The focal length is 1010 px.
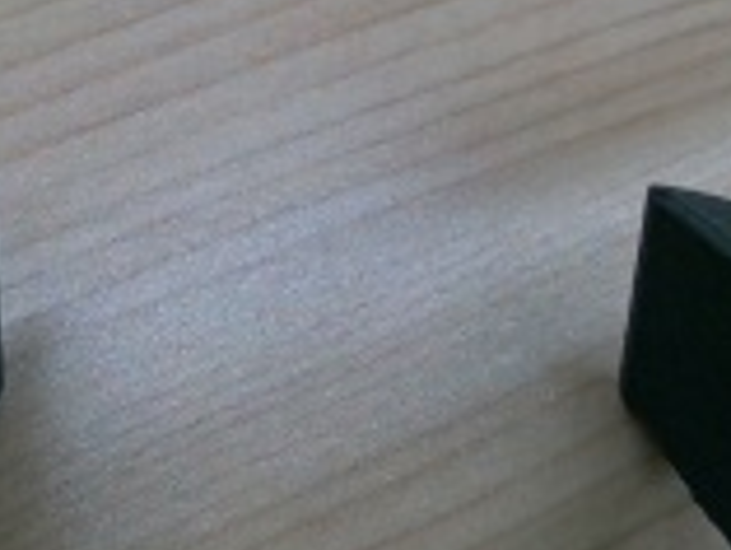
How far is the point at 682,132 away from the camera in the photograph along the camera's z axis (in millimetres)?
130

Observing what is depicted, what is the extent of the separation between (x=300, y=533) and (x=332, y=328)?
22 mm

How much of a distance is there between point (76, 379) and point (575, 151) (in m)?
0.065

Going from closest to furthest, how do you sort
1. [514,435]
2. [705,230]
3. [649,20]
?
1. [705,230]
2. [514,435]
3. [649,20]

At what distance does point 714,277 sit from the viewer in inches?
3.37

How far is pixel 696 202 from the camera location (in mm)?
92

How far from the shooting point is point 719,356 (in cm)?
8.6

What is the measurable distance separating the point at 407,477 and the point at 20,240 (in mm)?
50

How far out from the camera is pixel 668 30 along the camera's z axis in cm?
13.6

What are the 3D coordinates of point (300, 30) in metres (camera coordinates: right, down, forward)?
(-0.009, -0.031, 0.128)

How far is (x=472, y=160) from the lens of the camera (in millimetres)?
124

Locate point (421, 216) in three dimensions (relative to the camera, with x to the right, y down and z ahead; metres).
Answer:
(0.006, -0.007, 0.120)

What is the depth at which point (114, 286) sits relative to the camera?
0.110 metres

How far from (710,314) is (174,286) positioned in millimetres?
55

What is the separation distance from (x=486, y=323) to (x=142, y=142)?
0.045 m

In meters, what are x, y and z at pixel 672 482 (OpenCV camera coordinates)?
(0.031, 0.021, 0.111)

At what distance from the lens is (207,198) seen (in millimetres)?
117

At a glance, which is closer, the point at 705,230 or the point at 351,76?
the point at 705,230

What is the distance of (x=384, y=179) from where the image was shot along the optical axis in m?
0.121

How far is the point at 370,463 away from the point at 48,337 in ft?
0.120

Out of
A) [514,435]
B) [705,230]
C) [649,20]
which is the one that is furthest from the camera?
[649,20]

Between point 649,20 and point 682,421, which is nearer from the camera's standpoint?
point 682,421

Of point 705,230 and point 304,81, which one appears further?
point 304,81
